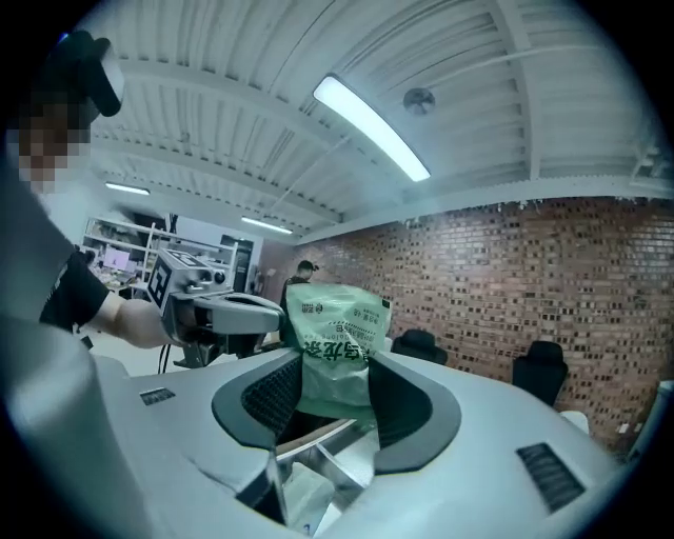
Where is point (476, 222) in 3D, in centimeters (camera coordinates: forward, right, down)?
(169.4, 201.8, -63.5)

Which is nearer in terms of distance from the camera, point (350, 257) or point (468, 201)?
point (468, 201)

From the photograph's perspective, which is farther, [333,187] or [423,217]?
[333,187]

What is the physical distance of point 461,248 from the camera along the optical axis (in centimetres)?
182.0

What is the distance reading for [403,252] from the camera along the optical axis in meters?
2.596

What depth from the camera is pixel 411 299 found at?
2316 millimetres

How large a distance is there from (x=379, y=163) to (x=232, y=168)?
3480 millimetres

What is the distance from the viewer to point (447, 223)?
2055 millimetres

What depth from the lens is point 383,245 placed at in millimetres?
2993

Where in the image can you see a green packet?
[337, 337]

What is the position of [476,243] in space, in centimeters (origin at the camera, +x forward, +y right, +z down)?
(166.5, 194.5, -33.1)

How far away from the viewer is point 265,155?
269.9cm

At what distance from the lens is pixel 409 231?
2.594 meters

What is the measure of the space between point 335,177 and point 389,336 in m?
3.222

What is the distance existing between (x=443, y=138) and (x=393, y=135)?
0.965 meters

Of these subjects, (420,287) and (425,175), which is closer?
(425,175)

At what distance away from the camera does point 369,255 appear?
10.728 feet

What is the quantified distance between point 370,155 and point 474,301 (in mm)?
2607
